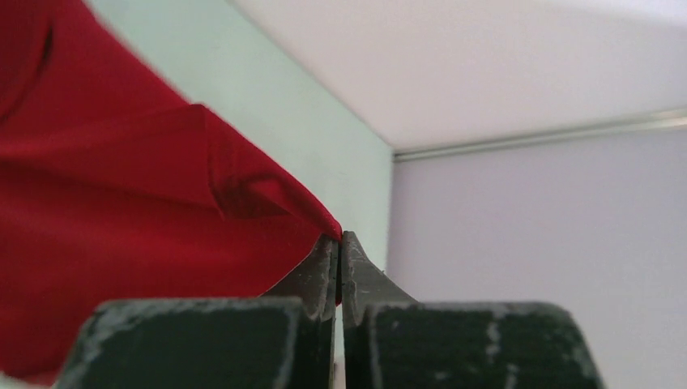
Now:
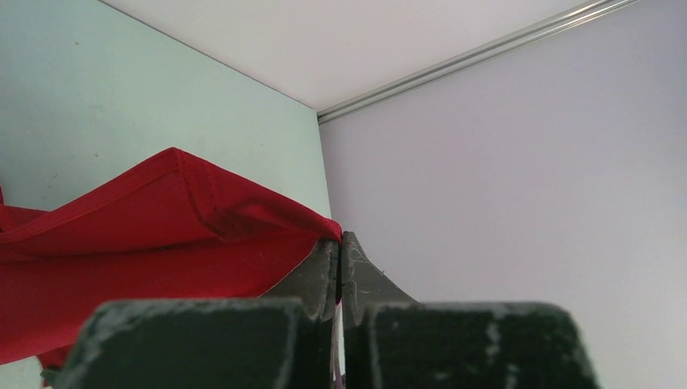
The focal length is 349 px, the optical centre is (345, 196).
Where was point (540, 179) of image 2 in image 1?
[627, 275]
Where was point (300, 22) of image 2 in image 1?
[414, 65]
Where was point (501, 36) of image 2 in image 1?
[607, 117]
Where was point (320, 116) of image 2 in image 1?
[396, 154]
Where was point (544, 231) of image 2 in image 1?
[621, 332]
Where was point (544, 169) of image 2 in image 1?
[632, 265]
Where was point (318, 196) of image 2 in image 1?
[378, 234]
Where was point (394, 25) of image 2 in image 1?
[504, 86]
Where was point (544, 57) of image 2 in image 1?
[653, 148]
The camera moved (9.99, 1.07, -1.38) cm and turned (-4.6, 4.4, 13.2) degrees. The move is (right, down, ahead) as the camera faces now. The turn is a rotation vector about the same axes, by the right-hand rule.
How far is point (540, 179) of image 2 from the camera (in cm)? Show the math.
Match in image 1: (627, 275)
Lens distortion: small
Corrected for the turn = (627, 275) rotated by (4.6, -4.4, -13.2) degrees = (590, 184)
Disparity in x = 590 - 540 = 50 px
Pixels from centre = 590 - 345 = 245 px
Depth = (focal length × move right - pixels from centre × move ahead) / disparity = (349 × 9.99 - 245 × (-1.38)) / 50 = (3486.51 - (-338.1)) / 50 = 3824.61 / 50 = 76.5 cm
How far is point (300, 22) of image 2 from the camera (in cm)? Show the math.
Match in image 1: (414, 65)
Lens distortion: small
Corrected for the turn = (414, 65) rotated by (4.6, -4.4, -13.2) degrees = (353, 24)
Disparity in x = 353 - 300 = 53 px
Pixels from centre = 353 - 345 = 8 px
Depth = (focal length × move right - pixels from centre × move ahead) / disparity = (349 × 9.99 - 8 × (-1.38)) / 53 = (3486.51 - (-11.04)) / 53 = 3497.55 / 53 = 66.0 cm
